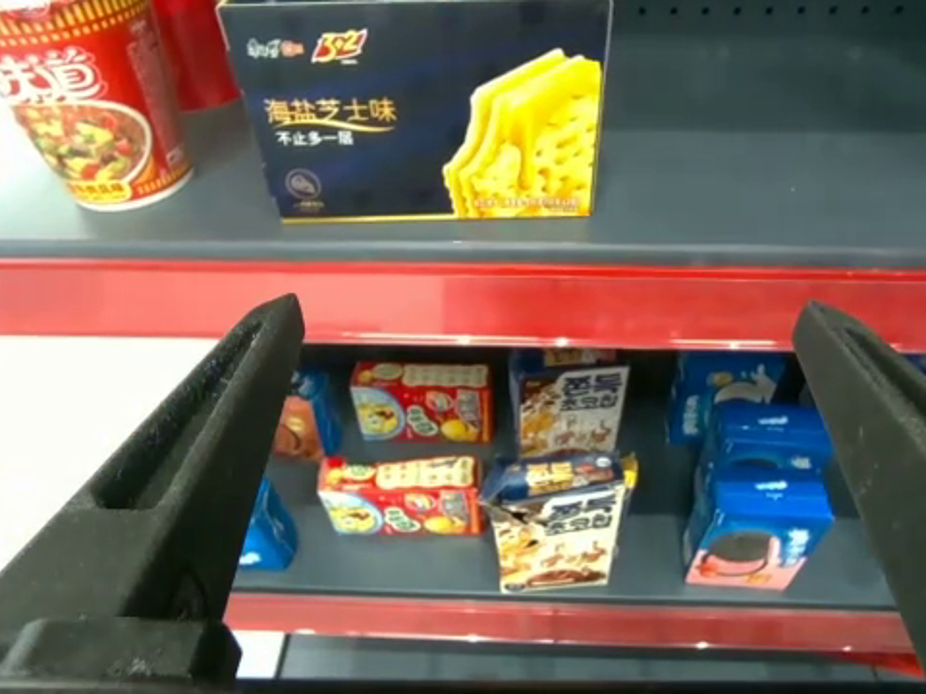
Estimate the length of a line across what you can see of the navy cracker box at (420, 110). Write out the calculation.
Actual span ≈ 15.8 cm
Endpoints: (247, 110), (600, 110)
Span in the image = 600 − 247 = 353 px
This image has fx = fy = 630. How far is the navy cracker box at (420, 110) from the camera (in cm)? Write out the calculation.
Distance = focal length × actual span ÷ span in the image = 630 × 15.8 ÷ 353 = 28.2 cm
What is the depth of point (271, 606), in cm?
60.9
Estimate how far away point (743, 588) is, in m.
0.60
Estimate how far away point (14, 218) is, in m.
0.34
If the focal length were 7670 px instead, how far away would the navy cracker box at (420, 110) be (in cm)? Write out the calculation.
Distance = focal length × actual span ÷ span in the image = 7670 × 15.8 ÷ 353 = 343.3 cm
